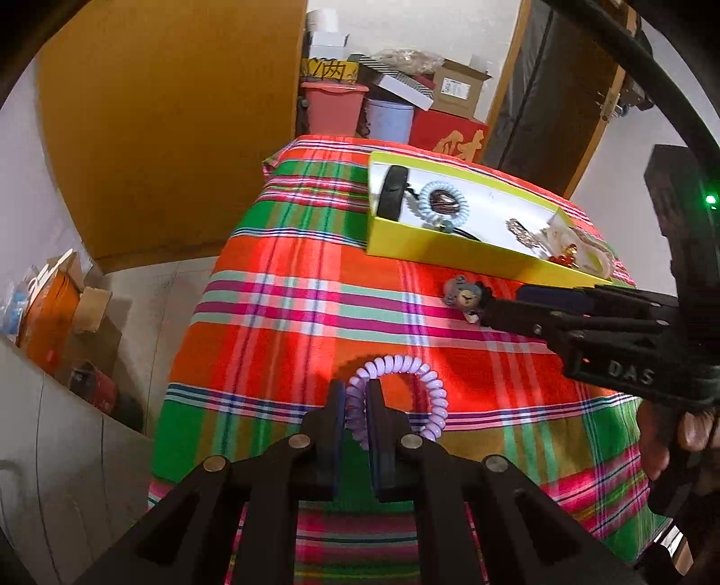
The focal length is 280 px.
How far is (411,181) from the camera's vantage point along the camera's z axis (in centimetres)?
29.3

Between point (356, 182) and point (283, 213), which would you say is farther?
point (356, 182)

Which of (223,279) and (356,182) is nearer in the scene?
(223,279)

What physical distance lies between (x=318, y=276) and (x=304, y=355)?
0.06 metres

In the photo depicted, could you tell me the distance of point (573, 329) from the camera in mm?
96

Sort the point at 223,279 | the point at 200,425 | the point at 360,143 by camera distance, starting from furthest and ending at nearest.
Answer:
the point at 360,143
the point at 223,279
the point at 200,425

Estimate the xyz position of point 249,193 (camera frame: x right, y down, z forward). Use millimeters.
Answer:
(-306, -346, 696)

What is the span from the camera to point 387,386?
14.7 centimetres

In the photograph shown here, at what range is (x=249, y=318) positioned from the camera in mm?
157

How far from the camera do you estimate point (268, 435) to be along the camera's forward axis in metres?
0.12

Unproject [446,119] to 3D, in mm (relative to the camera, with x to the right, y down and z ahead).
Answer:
(371, -810, 902)

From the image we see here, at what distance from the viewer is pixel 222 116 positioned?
1.583 ft

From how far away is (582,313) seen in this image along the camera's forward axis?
136mm

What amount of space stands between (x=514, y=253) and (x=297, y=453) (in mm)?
207

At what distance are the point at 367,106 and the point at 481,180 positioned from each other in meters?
0.78

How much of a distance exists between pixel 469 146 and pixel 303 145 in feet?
3.45

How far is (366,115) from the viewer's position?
2.710ft

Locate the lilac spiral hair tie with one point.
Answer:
[405, 396]
